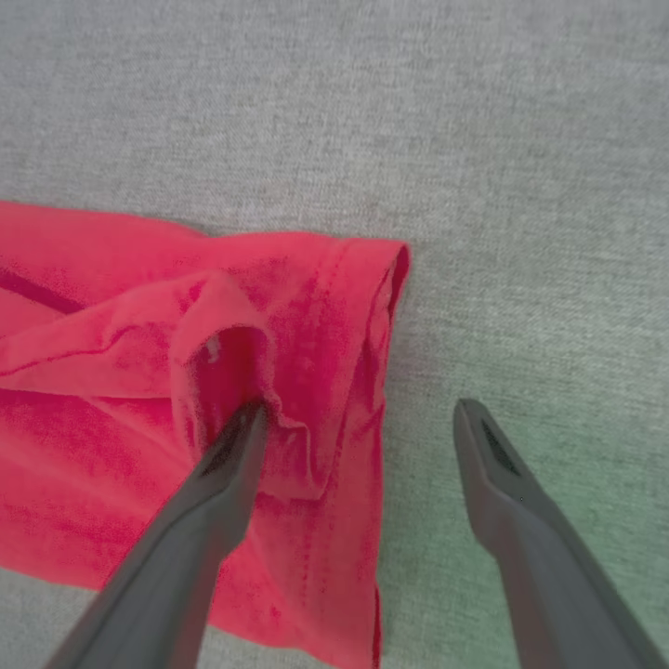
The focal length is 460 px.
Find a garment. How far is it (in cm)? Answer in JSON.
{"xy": [17, 351], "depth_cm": 13.3}
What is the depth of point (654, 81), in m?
0.121
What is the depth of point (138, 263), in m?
0.137
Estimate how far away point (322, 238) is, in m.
0.122
